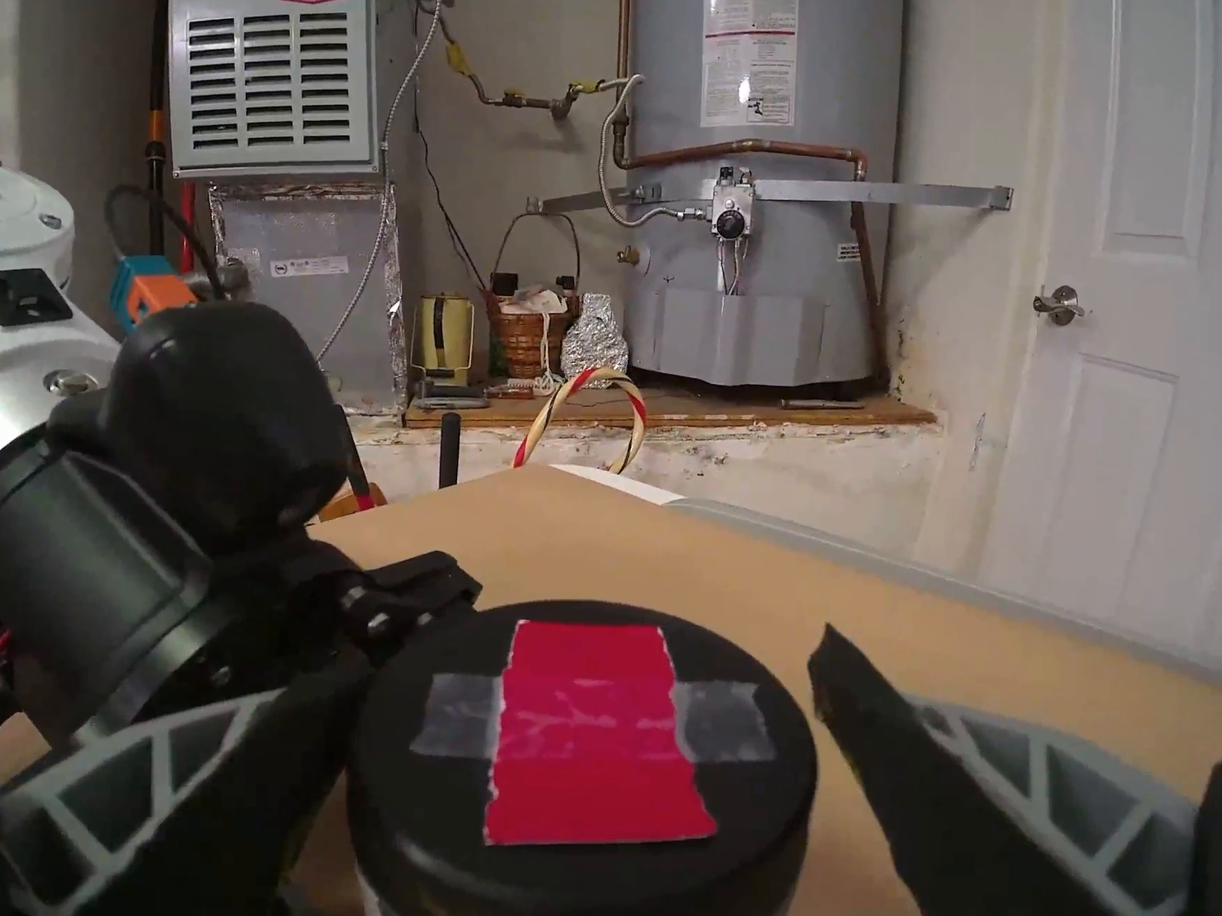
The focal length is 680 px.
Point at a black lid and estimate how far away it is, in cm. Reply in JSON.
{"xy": [570, 914], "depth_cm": 7.3}
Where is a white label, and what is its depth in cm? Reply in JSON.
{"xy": [333, 261], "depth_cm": 130.3}
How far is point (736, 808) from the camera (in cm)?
8.6
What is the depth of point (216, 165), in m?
1.089
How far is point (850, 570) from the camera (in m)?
0.331
